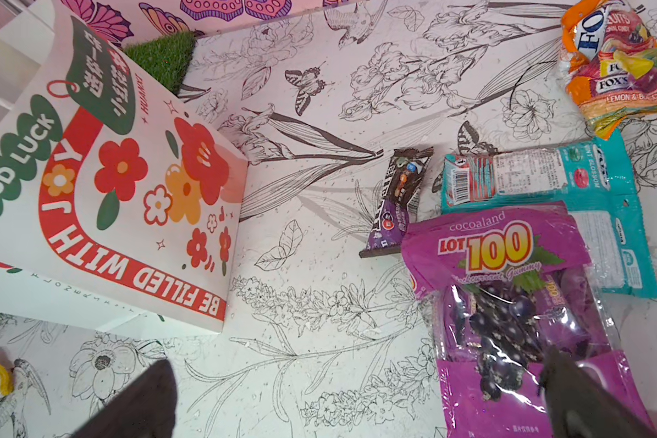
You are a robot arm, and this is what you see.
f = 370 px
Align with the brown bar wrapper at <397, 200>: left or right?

Easy: right.

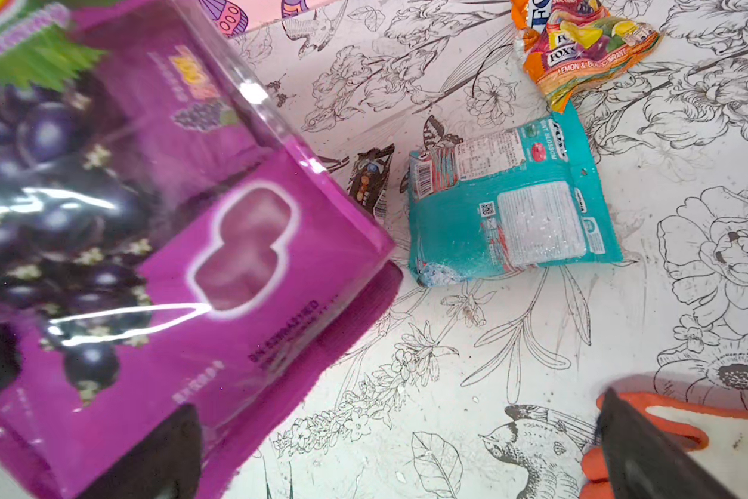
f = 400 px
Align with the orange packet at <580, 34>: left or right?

Easy: right.

